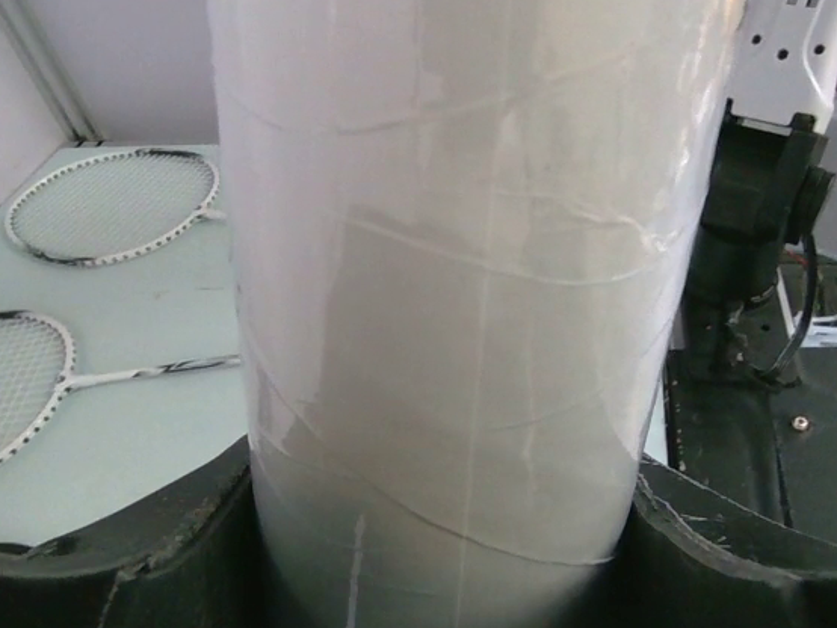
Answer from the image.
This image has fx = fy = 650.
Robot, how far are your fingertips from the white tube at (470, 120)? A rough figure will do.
4 in.
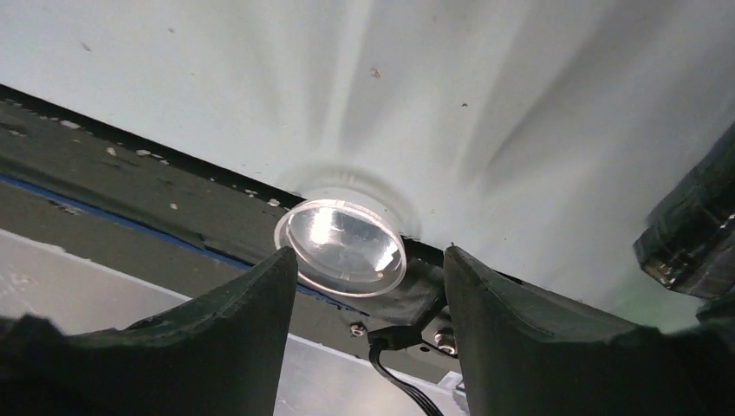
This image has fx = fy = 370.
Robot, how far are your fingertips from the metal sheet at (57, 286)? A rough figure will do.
12 in.
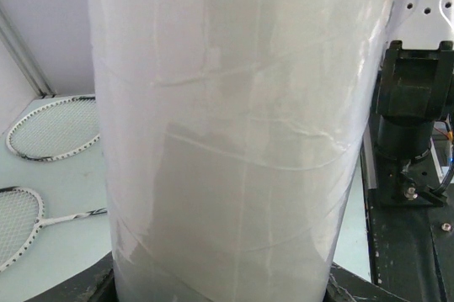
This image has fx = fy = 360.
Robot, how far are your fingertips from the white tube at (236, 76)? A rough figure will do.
4 in.
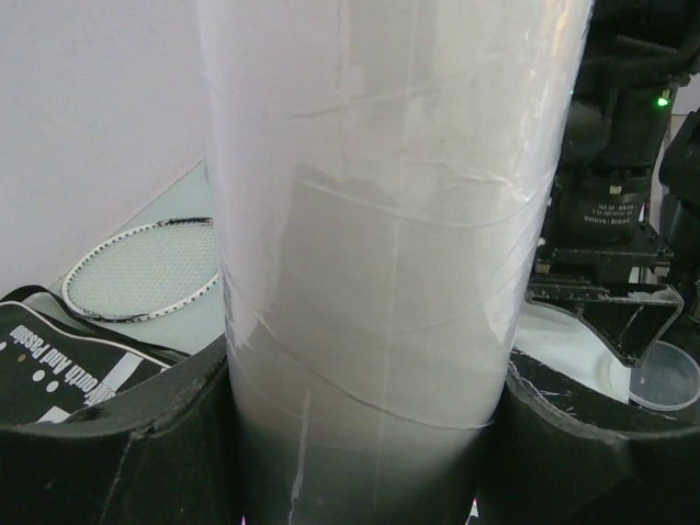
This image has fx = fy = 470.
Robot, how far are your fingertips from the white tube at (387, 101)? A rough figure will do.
4 in.
